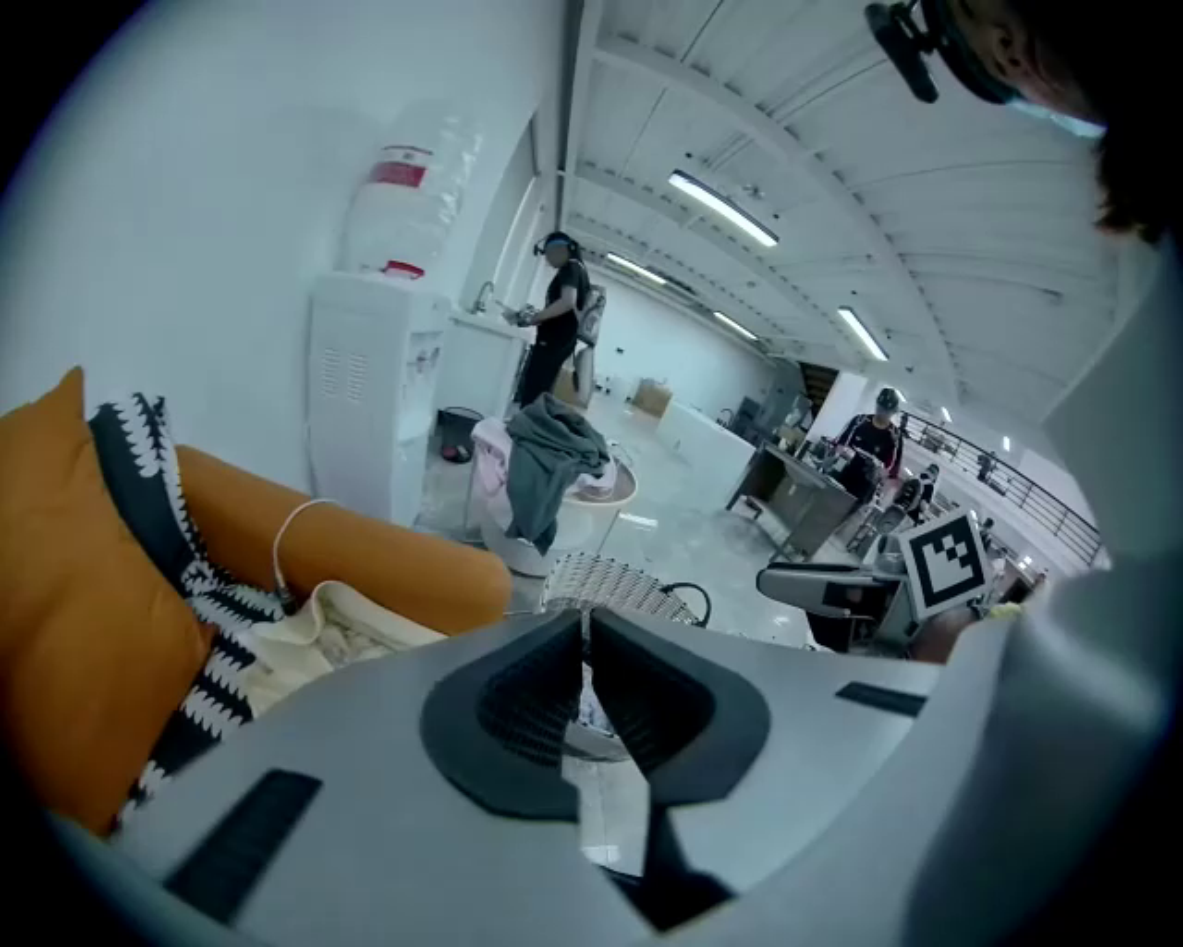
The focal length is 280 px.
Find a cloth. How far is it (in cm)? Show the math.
Position in the image: (557, 444)
Opposite edges: (512, 511), (578, 415)
Size in the image = sqrt((578 - 512)^2 + (511 - 415)^2) = 116 px
True size ≈ 33.3 cm
Distance from the camera = focal length * true size / size in the image = 280 * 33.3 / 116 = 80.4 cm
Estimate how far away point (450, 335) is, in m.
1.416
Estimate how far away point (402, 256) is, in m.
0.503
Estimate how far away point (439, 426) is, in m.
1.654
